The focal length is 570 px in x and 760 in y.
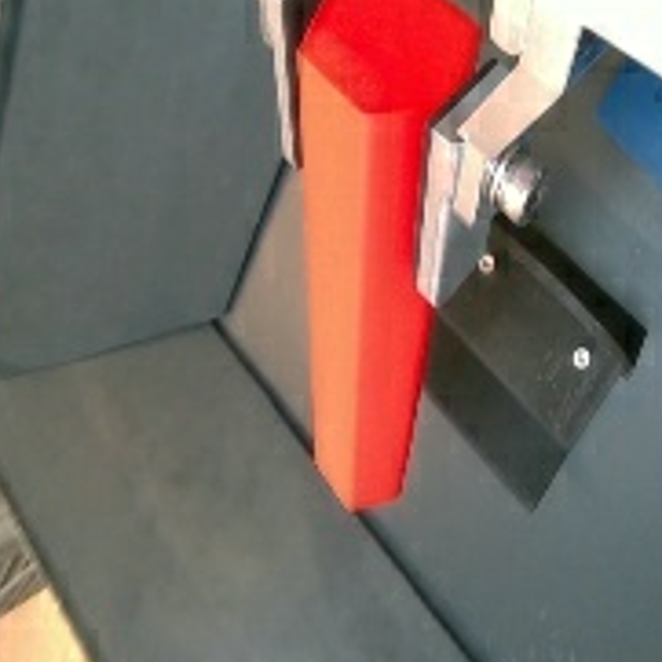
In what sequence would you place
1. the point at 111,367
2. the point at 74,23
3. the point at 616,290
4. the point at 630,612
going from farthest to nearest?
the point at 111,367, the point at 74,23, the point at 630,612, the point at 616,290

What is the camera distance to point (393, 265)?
0.148 metres

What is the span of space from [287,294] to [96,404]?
0.621 ft

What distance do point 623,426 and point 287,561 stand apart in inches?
10.30

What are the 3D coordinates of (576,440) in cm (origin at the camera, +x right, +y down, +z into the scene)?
(15.9, 5.3, 36.6)

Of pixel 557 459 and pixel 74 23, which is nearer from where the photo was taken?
pixel 557 459

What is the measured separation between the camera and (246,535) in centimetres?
47.0

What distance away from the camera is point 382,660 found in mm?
433

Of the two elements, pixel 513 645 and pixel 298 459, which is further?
pixel 298 459

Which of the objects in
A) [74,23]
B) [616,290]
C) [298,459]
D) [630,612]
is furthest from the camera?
[298,459]

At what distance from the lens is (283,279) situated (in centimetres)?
48.8

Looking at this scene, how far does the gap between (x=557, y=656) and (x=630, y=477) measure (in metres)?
0.116

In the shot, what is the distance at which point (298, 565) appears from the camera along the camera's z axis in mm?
460

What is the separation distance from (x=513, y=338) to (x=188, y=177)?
0.271 m

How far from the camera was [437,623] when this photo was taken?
43.8 centimetres

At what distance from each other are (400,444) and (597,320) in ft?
0.477

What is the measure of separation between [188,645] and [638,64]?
424mm

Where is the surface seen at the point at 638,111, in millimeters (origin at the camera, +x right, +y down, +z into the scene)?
(158, -85, 283)

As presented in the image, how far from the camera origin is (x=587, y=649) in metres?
0.387

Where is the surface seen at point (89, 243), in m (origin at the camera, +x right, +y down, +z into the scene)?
(-0.203, -0.056, 0.484)

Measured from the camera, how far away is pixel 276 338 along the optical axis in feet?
1.644

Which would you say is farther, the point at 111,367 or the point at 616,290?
the point at 111,367

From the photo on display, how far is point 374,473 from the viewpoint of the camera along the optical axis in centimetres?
23.2
